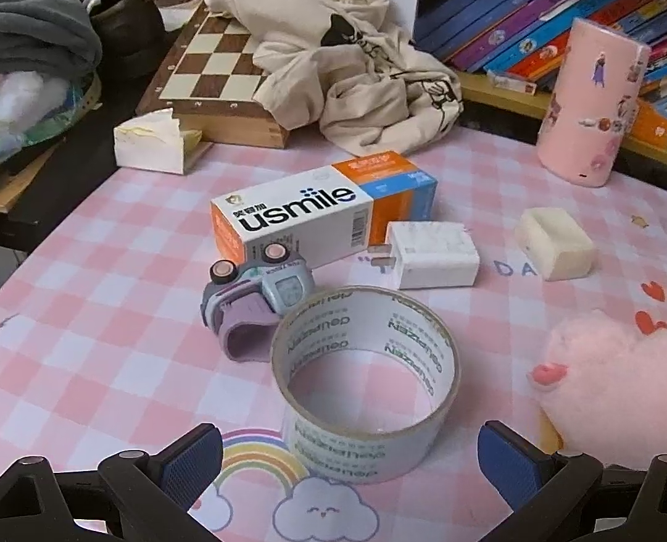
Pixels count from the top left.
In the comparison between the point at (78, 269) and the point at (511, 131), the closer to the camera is the point at (78, 269).
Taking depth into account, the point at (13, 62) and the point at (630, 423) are 0.506 m apart.
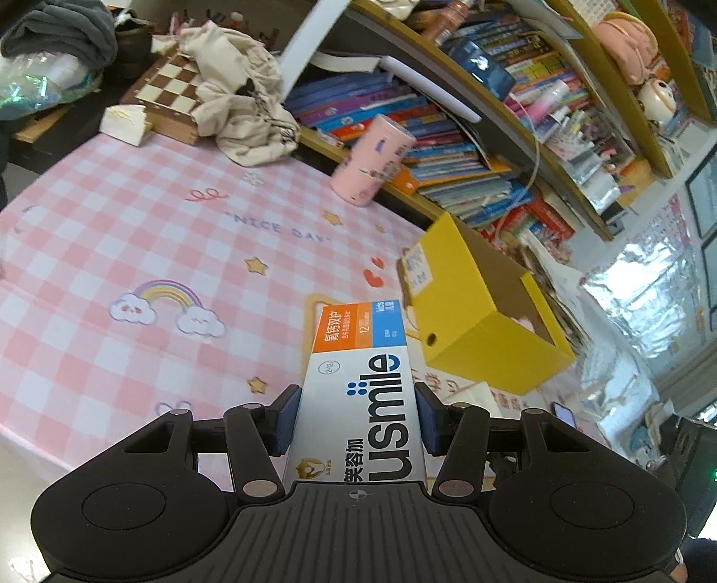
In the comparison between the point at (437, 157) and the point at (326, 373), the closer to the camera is the point at (326, 373).
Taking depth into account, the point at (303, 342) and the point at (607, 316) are 1.825 m apart.
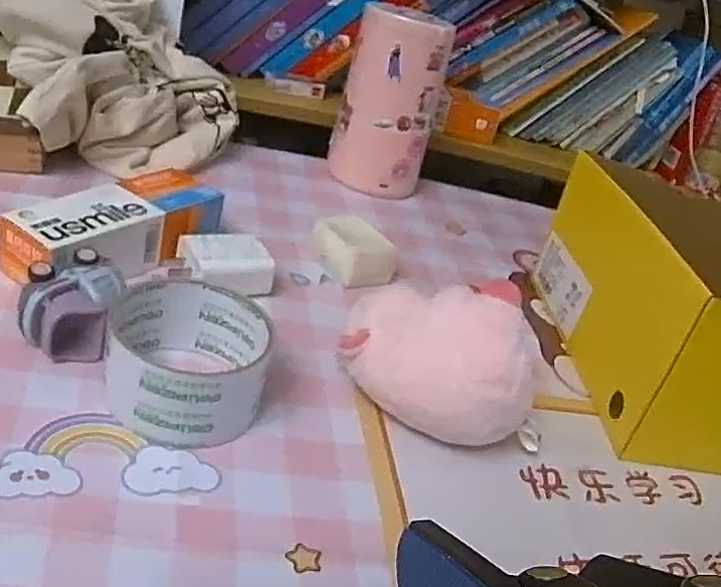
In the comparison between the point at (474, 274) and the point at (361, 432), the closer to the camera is the point at (361, 432).
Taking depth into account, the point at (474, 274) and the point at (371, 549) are 0.309 m apart.
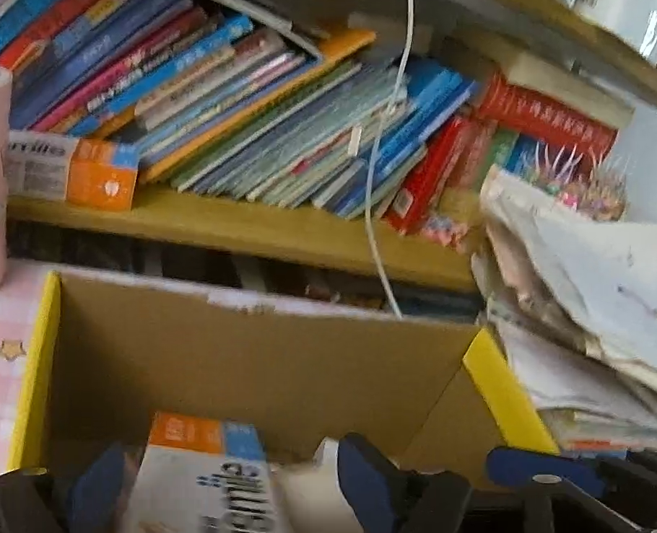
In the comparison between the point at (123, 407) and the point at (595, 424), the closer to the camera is the point at (123, 407).
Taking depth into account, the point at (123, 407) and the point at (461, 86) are 0.438 m apart.
